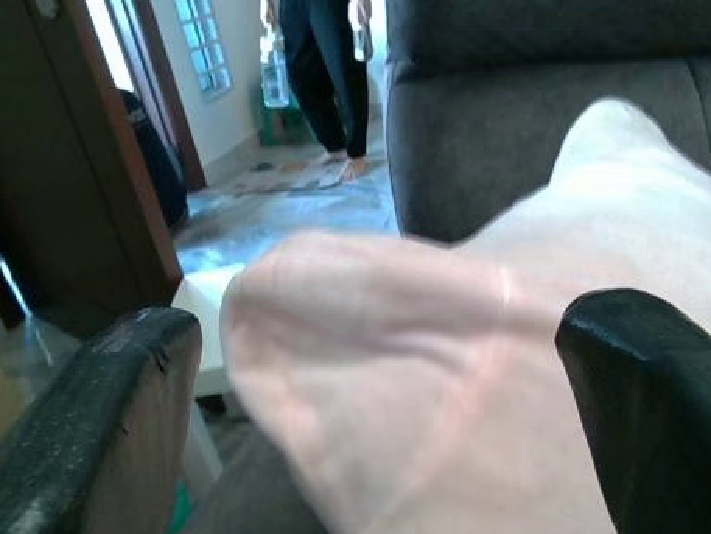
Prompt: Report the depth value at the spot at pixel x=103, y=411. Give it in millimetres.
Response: roughly 66 mm

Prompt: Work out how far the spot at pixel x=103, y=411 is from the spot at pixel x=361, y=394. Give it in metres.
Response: roughly 0.186 m

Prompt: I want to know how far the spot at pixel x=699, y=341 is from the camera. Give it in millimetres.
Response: roughly 78 mm

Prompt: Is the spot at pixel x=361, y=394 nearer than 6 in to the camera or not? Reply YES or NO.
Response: NO

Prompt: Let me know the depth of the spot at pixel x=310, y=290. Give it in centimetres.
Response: roughly 25.8 cm

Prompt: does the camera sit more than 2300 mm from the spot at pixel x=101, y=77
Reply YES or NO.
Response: NO

